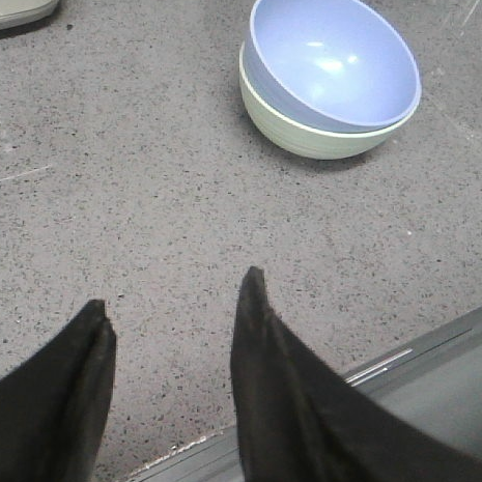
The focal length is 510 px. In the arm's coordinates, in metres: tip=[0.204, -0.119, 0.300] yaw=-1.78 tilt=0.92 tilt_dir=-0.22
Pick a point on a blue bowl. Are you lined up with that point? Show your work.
Blue bowl: at (324, 59)
Where the gripper would land if it went straight down: (163, 472)
Gap right in the image: about 0.124 m
Gap up in the image: about 0.314 m
Image right, in the arm's axes = (cos(yaw), sin(yaw)) = (cos(-1.78), sin(-1.78)) = (-0.208, -0.978)
Image up, in the arm's axes = (-sin(yaw), cos(yaw)) = (0.978, -0.208)
Move = gap right * image right + gap up * image up = 0.124 * (-0.208, -0.978) + 0.314 * (0.978, -0.208) = (0.281, -0.187) m
Goal = tip + move = (0.204, -0.119) + (0.281, -0.187) = (0.485, -0.306) m
Distance to move = sqrt(0.281^2 + (-0.187)^2) = 0.338 m
Lined up (within 0.02 m)? 0.338 >= 0.02, so no
